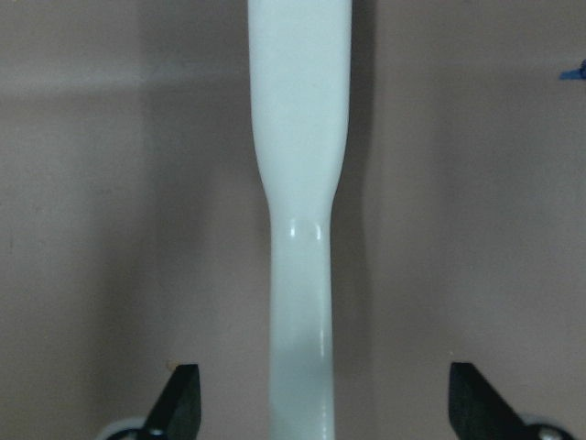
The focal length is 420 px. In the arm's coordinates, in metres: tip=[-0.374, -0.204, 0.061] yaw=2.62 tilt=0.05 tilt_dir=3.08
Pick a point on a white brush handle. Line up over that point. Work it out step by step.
White brush handle: at (299, 37)
Spot straight below the gripper: (327, 371)
Offset right in the picture ≈ -0.007 m
Offset up in the picture ≈ 0.125 m
Picture right, in the arm's axes = (cos(yaw), sin(yaw)) = (cos(2.62), sin(2.62)) = (-0.867, 0.498)
Picture up, in the arm's axes = (-sin(yaw), cos(yaw)) = (-0.498, -0.867)
Move = offset right × picture right + offset up × picture up = -0.007 × (-0.867, 0.498) + 0.125 × (-0.498, -0.867) = (-0.056, -0.112) m
Goal = tip + move = (-0.374, -0.204) + (-0.056, -0.112) = (-0.430, -0.316) m
Distance to move = √((-0.056)² + (-0.112)²) = 0.125 m
Lined up before moving (within 0.02 m)? 0.125 ≥ 0.02, so no
